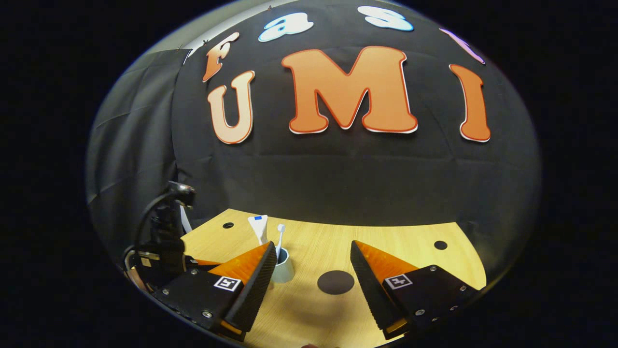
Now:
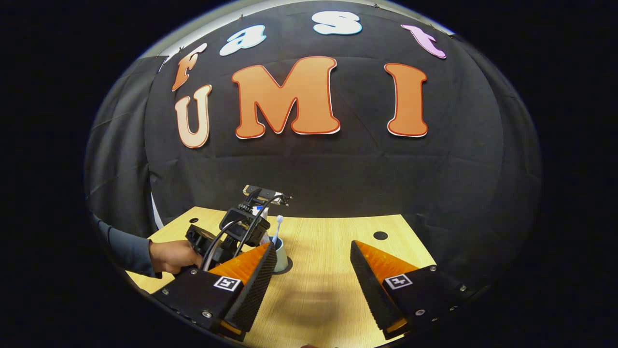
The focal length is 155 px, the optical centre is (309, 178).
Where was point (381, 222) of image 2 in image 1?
[439, 230]
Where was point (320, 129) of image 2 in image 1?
[396, 127]
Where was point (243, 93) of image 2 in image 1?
[298, 79]
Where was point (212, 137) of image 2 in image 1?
[256, 131]
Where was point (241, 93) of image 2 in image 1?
[296, 79]
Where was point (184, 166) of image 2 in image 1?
[218, 165]
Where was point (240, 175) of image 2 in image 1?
[289, 176]
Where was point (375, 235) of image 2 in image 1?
[436, 244]
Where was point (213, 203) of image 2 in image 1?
[252, 206]
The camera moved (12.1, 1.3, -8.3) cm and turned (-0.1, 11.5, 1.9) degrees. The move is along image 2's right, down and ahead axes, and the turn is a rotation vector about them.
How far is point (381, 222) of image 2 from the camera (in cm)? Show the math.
Same point in image 1: (439, 230)
Lens distortion: too large to triangulate
Depth by eye ≈ 57.8 cm
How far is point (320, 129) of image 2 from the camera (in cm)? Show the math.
Same point in image 1: (396, 127)
Lens distortion: too large to triangulate
Depth by eye ≈ 48.2 cm
